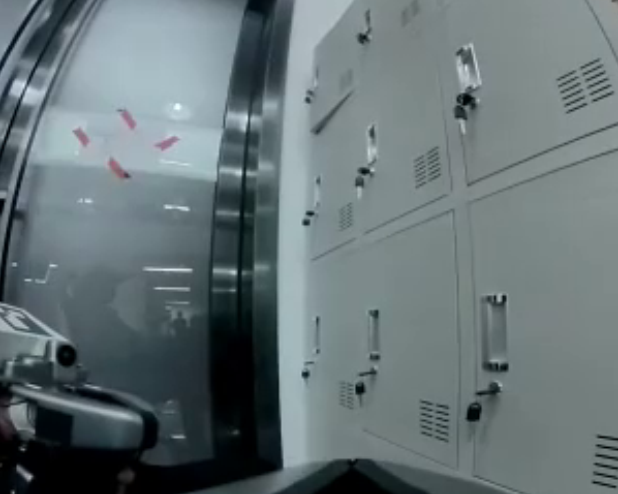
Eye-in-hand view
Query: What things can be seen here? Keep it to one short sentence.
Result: There are grey lockers with handles and keys, a glass panel with red tape on it, and part of a robotic device.
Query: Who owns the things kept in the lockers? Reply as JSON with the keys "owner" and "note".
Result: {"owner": null, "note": "The photo can't show who owns what is inside the lockers."}
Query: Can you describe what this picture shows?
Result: It shows a wall of pale metal lockers with keys in their locks, beside a dark-framed glass panel marked with strips of red tape, with part of a robot or similar device at the lower left.
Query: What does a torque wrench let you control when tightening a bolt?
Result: How much turning force is applied.
Query: Not the pixel distance, the real one: how far is the lockers at (528, 253) from pixel (519, 470), in mm?
Result: 286 millimetres
